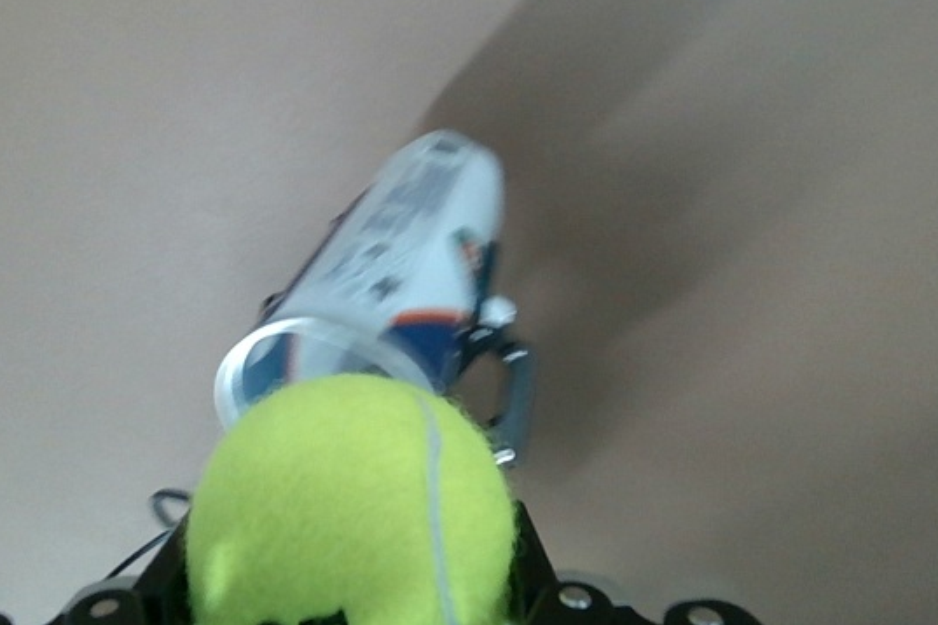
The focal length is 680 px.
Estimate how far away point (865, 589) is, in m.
0.54
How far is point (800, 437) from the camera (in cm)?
47.5
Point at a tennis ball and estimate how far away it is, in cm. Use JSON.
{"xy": [350, 545], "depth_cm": 10.4}
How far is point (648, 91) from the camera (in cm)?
37.3
